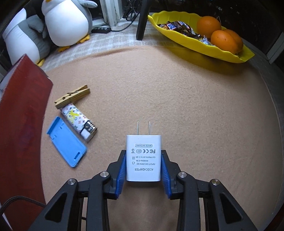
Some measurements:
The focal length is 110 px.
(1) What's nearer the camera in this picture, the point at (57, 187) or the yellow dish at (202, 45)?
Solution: point at (57, 187)
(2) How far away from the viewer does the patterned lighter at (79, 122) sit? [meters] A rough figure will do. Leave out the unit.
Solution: 0.13
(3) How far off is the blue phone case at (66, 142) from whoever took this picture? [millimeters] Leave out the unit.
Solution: 131
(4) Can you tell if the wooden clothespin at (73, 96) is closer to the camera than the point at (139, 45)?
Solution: yes
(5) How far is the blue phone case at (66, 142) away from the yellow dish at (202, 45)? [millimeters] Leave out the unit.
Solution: 259
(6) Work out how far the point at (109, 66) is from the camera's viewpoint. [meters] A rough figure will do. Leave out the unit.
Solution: 0.18
